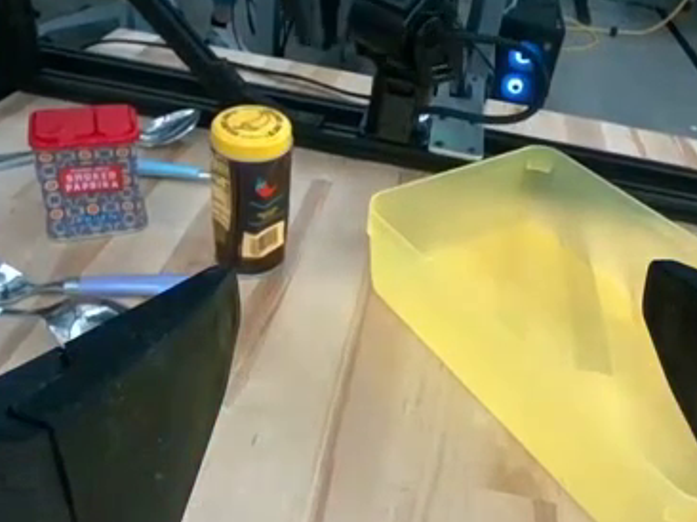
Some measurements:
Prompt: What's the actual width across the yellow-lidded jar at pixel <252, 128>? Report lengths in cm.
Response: 4.9 cm

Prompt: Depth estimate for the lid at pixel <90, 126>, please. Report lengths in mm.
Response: 401 mm

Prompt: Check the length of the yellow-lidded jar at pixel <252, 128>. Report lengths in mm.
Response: 112 mm

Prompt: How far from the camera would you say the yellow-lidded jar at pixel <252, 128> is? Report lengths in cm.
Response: 37.2 cm

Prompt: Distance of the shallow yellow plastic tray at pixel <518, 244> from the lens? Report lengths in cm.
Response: 50.0 cm

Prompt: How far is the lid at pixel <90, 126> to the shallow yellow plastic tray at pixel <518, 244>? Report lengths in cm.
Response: 32.3 cm

